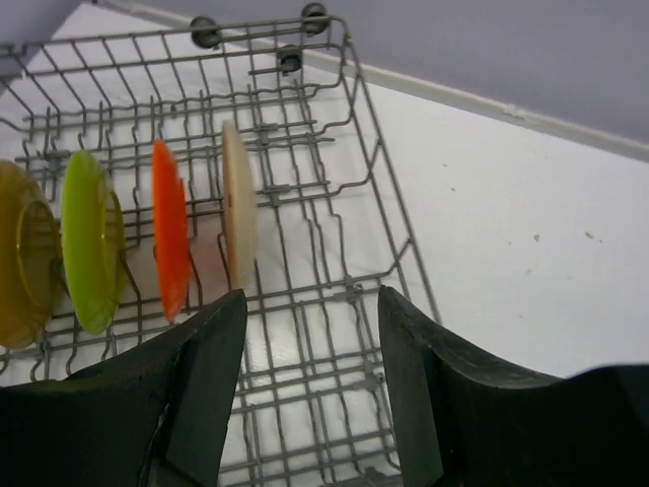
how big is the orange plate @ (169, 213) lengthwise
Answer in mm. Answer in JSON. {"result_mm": 130}
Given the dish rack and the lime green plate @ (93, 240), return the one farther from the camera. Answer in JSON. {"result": "dish rack"}
